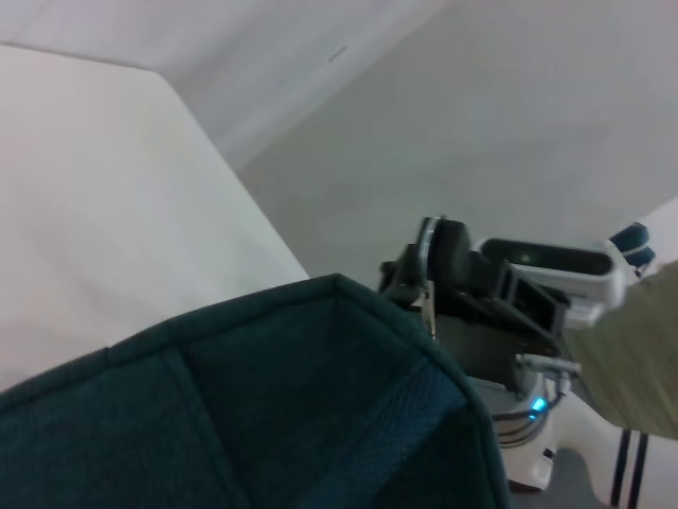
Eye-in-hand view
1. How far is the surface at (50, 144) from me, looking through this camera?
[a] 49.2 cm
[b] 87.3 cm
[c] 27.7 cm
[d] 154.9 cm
a
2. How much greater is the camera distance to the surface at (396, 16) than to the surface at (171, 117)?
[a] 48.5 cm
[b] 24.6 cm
a
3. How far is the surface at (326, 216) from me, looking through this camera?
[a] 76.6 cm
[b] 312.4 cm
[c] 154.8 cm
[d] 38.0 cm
c
